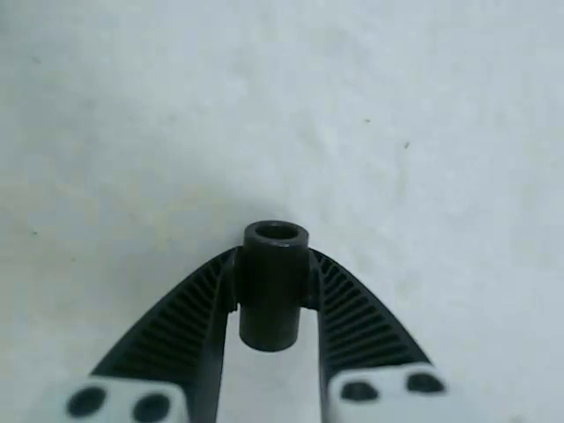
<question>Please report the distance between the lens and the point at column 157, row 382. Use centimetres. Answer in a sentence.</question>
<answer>The point at column 157, row 382 sits 8.1cm from the camera.</answer>
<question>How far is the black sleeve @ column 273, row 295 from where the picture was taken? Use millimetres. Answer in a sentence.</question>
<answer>The black sleeve @ column 273, row 295 sits 119mm from the camera.</answer>
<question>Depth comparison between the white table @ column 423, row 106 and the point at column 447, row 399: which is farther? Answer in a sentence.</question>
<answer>Between the white table @ column 423, row 106 and the point at column 447, row 399, the one lying at greater depth is the white table @ column 423, row 106.</answer>
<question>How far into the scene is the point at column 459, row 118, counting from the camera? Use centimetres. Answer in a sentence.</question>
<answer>Looking through the camera, the point at column 459, row 118 is about 12.1cm away.</answer>
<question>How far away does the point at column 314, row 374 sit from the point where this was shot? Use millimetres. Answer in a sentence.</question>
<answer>In camera coordinates, the point at column 314, row 374 has a depth of 156mm.</answer>
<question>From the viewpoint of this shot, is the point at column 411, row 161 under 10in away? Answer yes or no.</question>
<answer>Yes.</answer>
